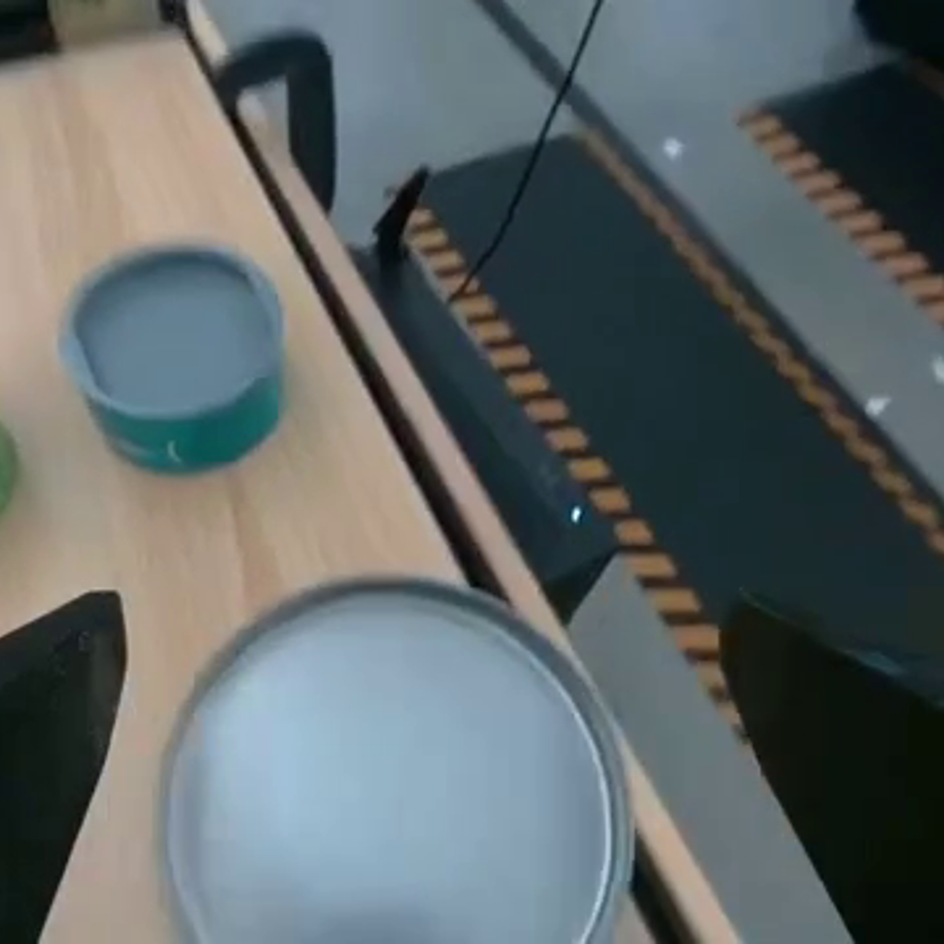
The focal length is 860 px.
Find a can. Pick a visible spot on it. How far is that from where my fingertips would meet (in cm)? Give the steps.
Where the fingertips would meet: pixel (440, 622), depth ≈ 10.9 cm
Can: pixel (399, 808), depth ≈ 12.7 cm
Ahead = object depth − fingertip depth = 12.7 − 10.9 = 1.8 cm
Right of the fingertips ≈ -0.4 cm
Down from the fingertips ≈ 3.1 cm
Straight-line distance = √(ahead² + right² + down²) = √(1.8² + (-0.4)² + 3.1²) = 3.6 cm
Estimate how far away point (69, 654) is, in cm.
8.8
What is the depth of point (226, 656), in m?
0.134
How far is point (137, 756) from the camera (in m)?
0.217
